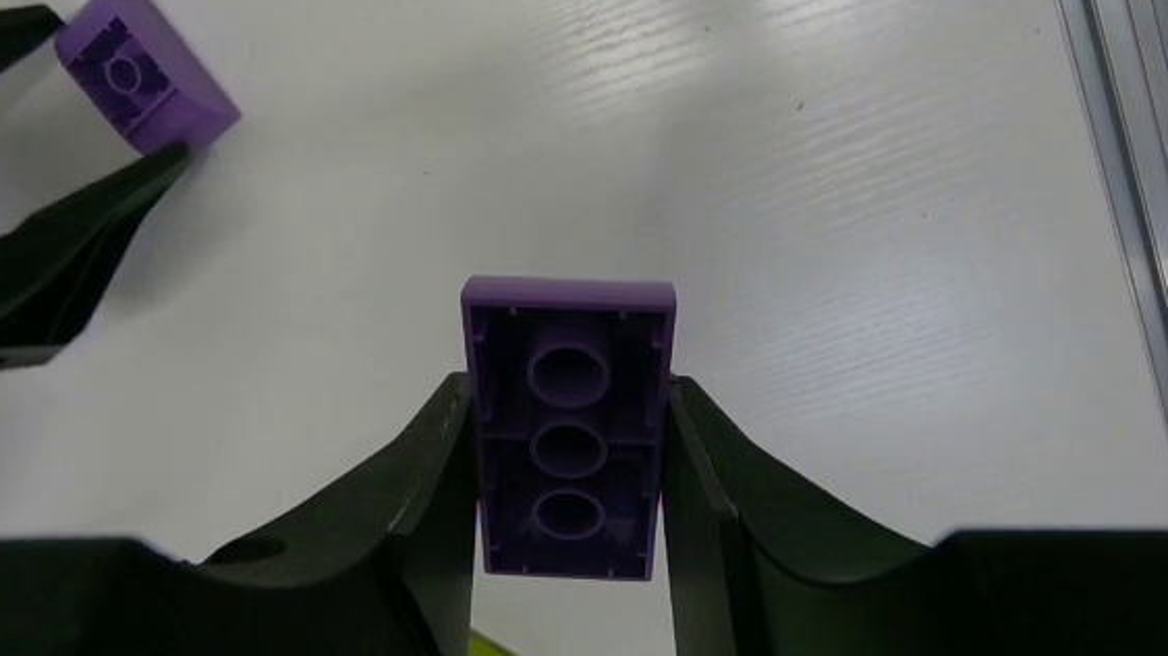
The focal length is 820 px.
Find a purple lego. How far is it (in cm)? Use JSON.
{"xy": [565, 356], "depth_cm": 12.9}
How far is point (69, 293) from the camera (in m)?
0.271
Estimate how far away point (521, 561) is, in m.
0.147
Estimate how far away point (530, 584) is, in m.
0.343
